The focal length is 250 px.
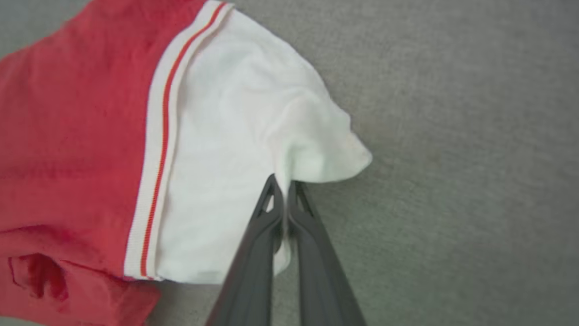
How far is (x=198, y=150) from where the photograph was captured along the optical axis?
5.26 inches

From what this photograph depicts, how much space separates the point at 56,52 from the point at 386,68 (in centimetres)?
19.6

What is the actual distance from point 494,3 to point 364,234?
148mm

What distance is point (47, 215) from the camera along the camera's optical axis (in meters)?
0.13

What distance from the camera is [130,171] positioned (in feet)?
0.45

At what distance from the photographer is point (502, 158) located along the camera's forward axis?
0.396 feet

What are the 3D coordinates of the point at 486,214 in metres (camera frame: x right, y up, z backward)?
(0.097, -0.025, -0.119)

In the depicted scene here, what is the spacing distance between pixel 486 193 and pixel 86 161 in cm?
21.8

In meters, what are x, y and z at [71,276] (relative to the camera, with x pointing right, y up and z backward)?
(-0.120, -0.063, -0.124)

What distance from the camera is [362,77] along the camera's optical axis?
135 millimetres

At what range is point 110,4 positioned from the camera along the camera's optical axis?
0.14 metres

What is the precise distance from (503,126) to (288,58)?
0.12m

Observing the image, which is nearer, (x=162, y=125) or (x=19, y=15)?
(x=162, y=125)

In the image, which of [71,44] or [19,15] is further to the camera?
[19,15]

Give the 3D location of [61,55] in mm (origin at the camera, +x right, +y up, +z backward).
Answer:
(-139, 65, -137)

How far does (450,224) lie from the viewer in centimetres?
12.0

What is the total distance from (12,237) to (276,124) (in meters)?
0.16

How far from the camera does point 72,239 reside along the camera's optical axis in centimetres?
12.8

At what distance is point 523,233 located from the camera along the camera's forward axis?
0.379 ft

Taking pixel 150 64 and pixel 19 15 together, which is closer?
pixel 150 64

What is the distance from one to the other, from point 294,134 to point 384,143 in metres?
0.05
